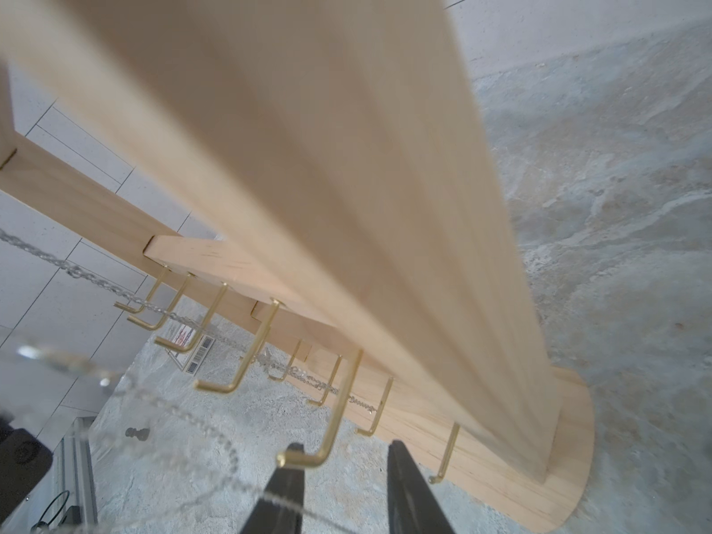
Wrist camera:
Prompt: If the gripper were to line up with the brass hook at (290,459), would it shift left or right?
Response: left

